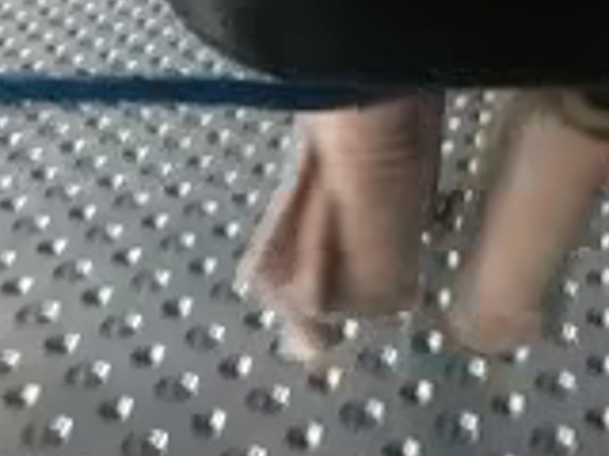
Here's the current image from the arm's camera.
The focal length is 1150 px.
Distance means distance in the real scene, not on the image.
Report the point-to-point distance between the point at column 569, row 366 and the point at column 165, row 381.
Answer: 3.6 inches
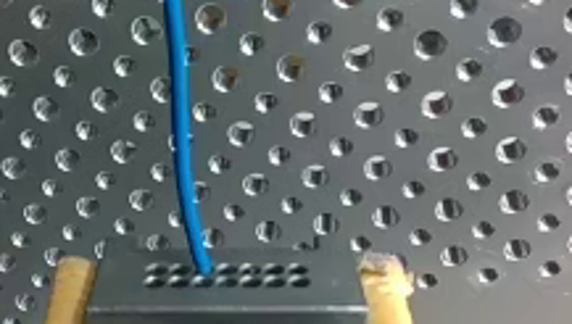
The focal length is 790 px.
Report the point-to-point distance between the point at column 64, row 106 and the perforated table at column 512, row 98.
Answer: 5.4 inches
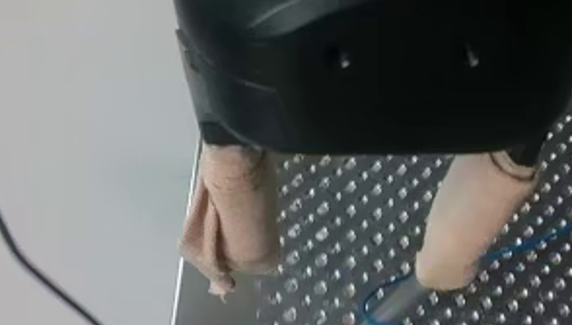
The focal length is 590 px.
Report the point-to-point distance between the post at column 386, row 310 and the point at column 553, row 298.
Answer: 7.8 inches
